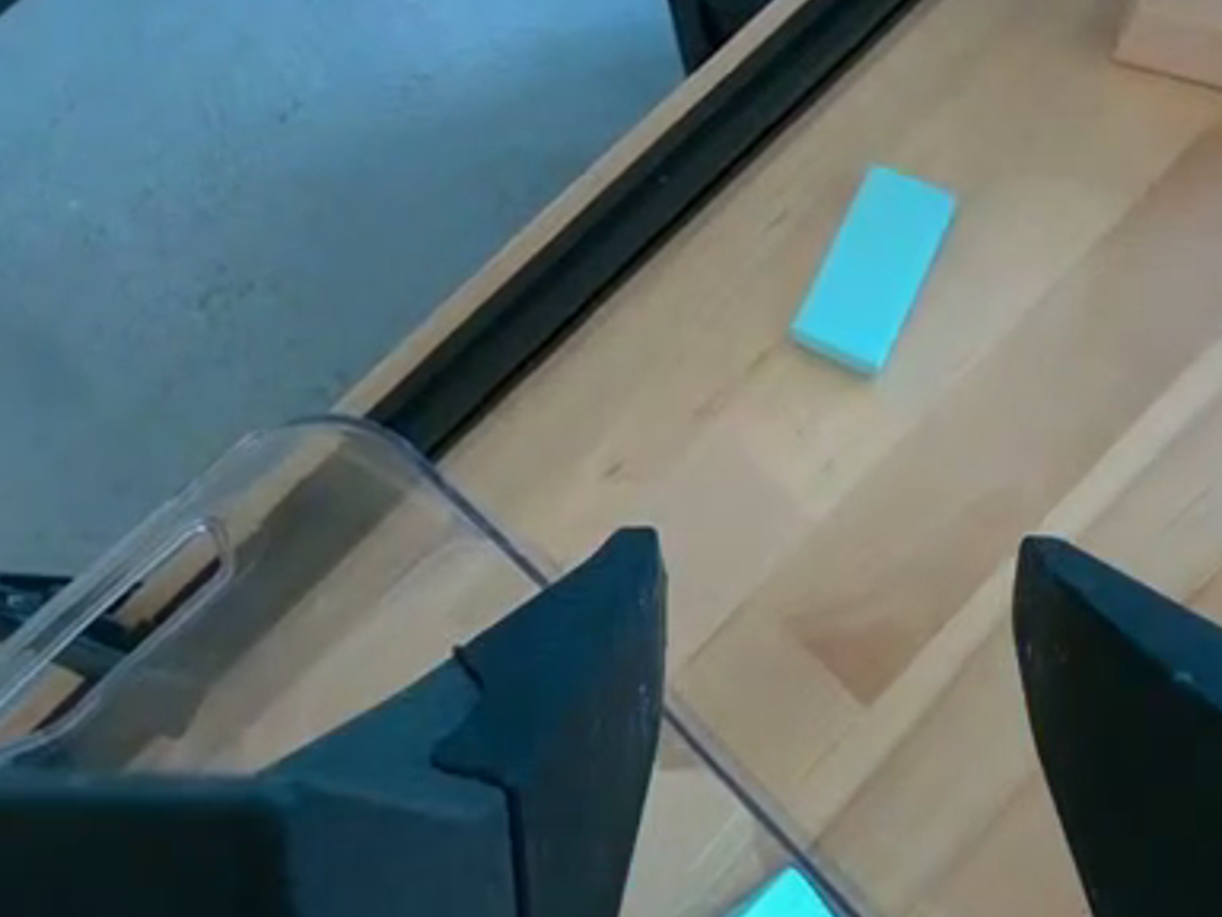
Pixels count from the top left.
**Width of the mint-teal block seen at (873, 269) greater than 2.2 inches?**
no

**Compute the depth of the mint-teal block seen at (873, 269) in camera coordinates. Measure in inches.**
12.7 inches

**What is the longest dimension of the mint-teal block seen at (873, 269) in inches?**
2.5 inches

